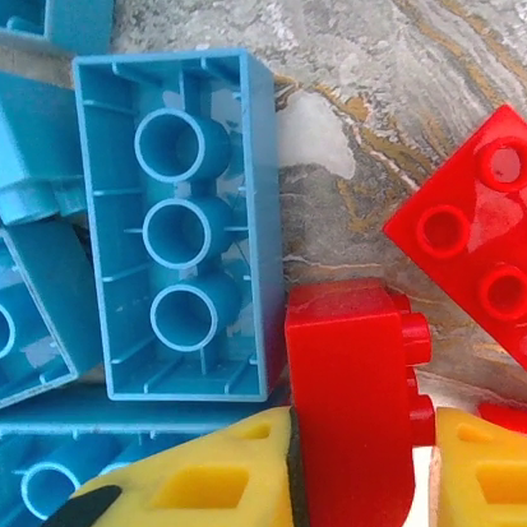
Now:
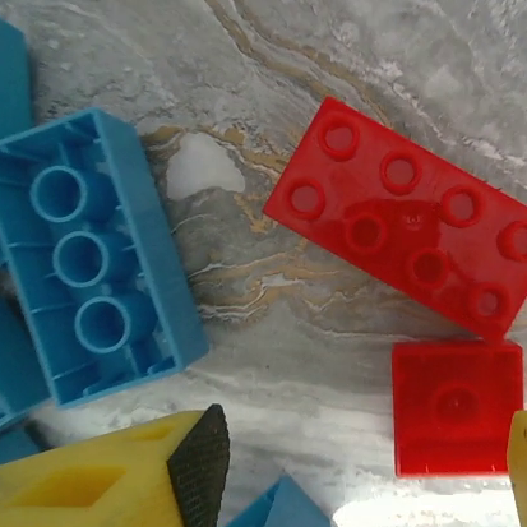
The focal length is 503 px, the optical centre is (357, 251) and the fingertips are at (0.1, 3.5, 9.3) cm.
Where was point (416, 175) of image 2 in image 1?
out of view
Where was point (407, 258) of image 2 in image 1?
out of view
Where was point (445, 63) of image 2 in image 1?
out of view
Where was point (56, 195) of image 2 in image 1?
[158, 141]
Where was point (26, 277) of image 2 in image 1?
[104, 235]
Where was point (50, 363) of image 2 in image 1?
[110, 343]
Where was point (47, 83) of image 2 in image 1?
out of view
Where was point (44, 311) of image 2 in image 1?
[116, 280]
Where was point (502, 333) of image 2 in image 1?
out of view
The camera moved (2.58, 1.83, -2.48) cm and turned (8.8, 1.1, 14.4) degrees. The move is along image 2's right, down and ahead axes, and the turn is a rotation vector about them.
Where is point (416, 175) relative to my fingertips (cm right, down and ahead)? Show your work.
Match in image 1: out of view, so can't triangulate
Estimated depth ≈ 11.4 cm
Right of the camera = (x − centre x) × depth / focal length = (416 − 357) × 11.4 / 503 = 1.3 cm
Down from the camera = (y − centre y) × depth / focal length = (175 − 251) × 11.4 / 503 = -1.7 cm
From the fingertips = (right, down, depth) − fingertips = (1.3, -1.7, 11.4) − (0.1, 3.5, 9.3) = (1.2, -5.2, 2.1) cm
Is that point where the fingertips would close? no
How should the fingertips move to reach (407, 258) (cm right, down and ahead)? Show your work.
Match in image 1: out of view, so can't triangulate
Estimated depth ≈ 11.5 cm
Right of the camera = (x − centre x) × depth / focal length = (407 − 357) × 11.5 / 503 = 1.1 cm
Down from the camera = (y − centre y) × depth / focal length = (258 − 251) × 11.5 / 503 = 0.2 cm
From the fingertips = (right, down, depth) − fingertips = (1.1, 0.2, 11.5) − (0.1, 3.5, 9.3) = (1.0, -3.3, 2.2) cm
Is that point where the fingertips would close? no
